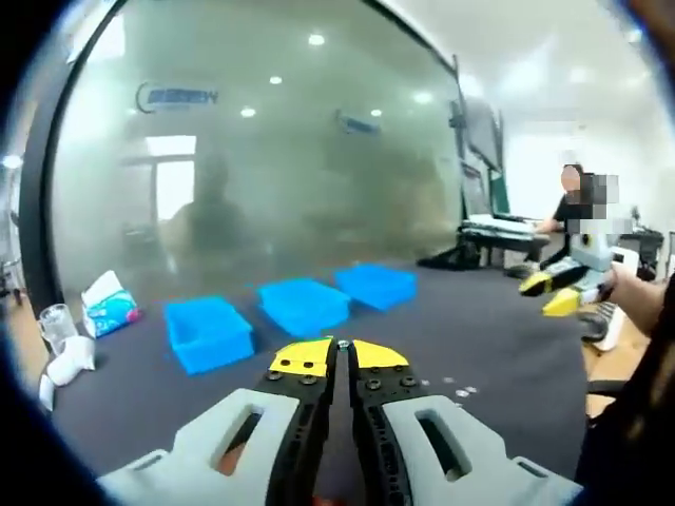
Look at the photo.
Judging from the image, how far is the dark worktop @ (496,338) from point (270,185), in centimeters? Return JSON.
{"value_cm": 61.4}

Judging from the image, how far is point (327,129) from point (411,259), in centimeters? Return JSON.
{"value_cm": 58.1}

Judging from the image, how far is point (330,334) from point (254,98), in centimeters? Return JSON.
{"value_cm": 61.7}

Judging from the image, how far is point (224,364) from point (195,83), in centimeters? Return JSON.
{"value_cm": 64.0}

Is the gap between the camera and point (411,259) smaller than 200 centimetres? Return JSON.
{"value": true}

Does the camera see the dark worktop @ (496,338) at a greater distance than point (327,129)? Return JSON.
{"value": false}

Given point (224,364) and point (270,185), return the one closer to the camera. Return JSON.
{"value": "point (224,364)"}

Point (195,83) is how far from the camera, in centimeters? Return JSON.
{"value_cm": 37.0}

